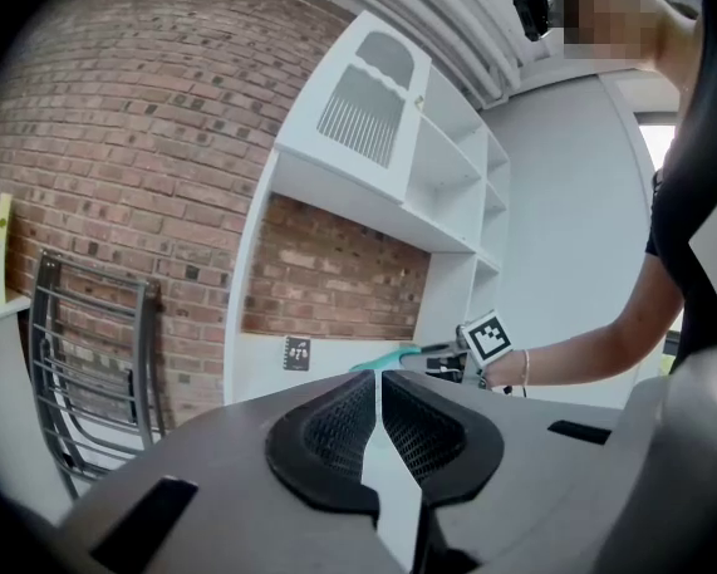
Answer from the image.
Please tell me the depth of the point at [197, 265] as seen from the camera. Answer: I'd estimate 49 cm.
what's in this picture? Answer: A fisheye view past black gripper fingers, with a white wall cabinet and shelves against a brick wall, a grey metal frame leaning on the left, and a person on the right reaching in near a teal item and a black-and-white square marker.
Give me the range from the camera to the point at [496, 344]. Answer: It's 24 cm away.
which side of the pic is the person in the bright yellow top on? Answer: The person is on the right, but their top is dark, not bright yellow.
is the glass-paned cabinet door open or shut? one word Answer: Shut
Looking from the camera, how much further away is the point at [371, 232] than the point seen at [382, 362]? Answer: Roughly 42 cm.
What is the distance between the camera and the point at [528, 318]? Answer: That's 69 cm.
